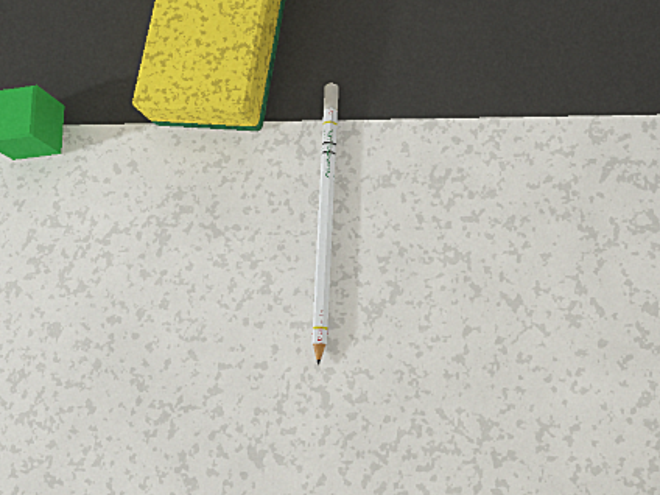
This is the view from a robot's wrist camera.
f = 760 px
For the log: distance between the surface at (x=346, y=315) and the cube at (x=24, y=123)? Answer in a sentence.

distance from the surface at (x=346, y=315) to the cube at (x=24, y=123) is roughly 19.8 centimetres

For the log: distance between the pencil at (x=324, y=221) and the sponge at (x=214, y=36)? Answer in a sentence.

distance from the pencil at (x=324, y=221) to the sponge at (x=214, y=36) is roughly 11.4 centimetres

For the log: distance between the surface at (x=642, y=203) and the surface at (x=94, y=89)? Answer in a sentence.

distance from the surface at (x=642, y=203) to the surface at (x=94, y=89) is roughly 30.4 centimetres

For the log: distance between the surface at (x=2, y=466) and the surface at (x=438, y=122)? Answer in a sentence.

distance from the surface at (x=2, y=466) to the surface at (x=438, y=122) is roughly 28.0 centimetres

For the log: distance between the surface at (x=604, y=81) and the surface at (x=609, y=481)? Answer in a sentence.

distance from the surface at (x=604, y=81) to the surface at (x=609, y=481) is roughly 19.2 centimetres

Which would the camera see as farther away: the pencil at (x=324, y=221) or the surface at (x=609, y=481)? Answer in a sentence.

Of the pencil at (x=324, y=221) and the surface at (x=609, y=481), the more remote from the camera is the pencil at (x=324, y=221).

